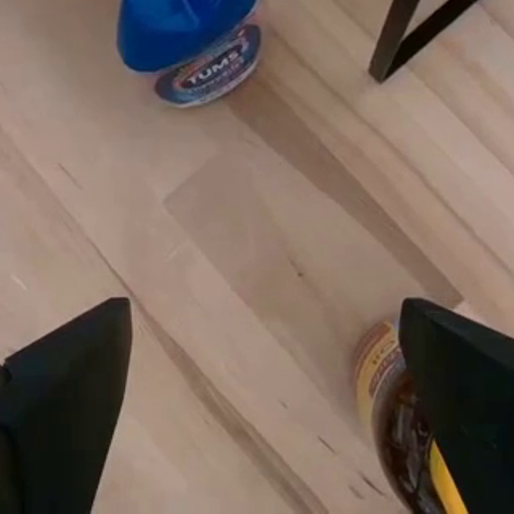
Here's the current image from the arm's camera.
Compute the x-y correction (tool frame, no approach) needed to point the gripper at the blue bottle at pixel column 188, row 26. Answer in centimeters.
2.5 left, 5.8 up
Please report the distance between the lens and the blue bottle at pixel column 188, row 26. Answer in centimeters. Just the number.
22.4
